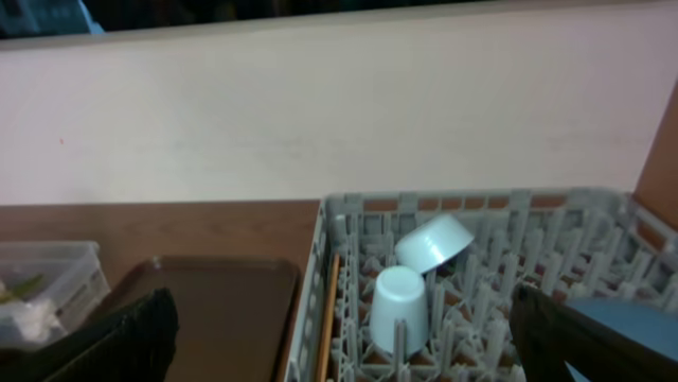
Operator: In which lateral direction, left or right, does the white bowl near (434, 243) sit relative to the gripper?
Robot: Should be right.
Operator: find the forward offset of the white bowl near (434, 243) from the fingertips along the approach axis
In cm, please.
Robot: Around 31.5 centimetres forward.
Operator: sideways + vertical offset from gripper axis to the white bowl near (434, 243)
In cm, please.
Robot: You'd move 12.9 centimetres right and 18.4 centimetres down.
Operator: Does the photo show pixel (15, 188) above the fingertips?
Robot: Yes.
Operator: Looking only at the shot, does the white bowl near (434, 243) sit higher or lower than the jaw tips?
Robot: In the shot, the white bowl near (434, 243) appears higher than the jaw tips.
